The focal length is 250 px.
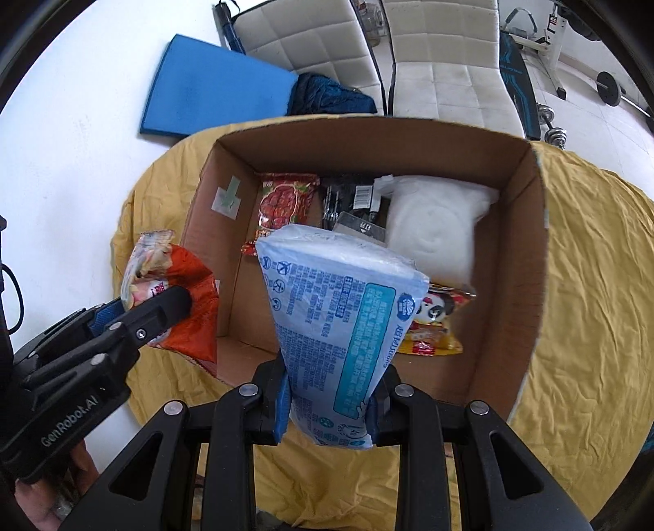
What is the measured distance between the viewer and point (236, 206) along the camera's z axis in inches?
12.56

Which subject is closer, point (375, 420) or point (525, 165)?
point (375, 420)

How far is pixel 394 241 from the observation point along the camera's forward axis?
9.21 inches

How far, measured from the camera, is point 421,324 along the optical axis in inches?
8.85

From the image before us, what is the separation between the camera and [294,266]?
0.088 meters

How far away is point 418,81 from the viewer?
616mm

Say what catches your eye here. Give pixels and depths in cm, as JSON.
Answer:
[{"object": "black packet", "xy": [351, 204], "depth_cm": 29.2}, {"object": "light blue snack bag", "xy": [339, 310], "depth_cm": 8.4}, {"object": "white bag", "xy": [433, 228], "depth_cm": 21.6}, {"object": "red packet", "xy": [285, 204], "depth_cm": 30.8}]

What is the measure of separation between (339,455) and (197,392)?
0.850 feet

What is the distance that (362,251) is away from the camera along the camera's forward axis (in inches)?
3.45

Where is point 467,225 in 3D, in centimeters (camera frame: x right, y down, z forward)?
(13.6, -4.9, 20.9)

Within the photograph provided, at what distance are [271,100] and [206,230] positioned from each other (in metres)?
0.567

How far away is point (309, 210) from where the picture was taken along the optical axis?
1.043 ft

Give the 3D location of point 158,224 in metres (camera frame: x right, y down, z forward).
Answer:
(-0.354, -0.111, 0.436)

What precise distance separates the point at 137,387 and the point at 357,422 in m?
0.584

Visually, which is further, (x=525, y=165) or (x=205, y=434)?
(x=525, y=165)

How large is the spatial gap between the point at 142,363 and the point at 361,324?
0.568 m

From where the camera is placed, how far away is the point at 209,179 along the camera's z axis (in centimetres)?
26.8

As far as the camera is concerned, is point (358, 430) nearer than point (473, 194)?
Yes
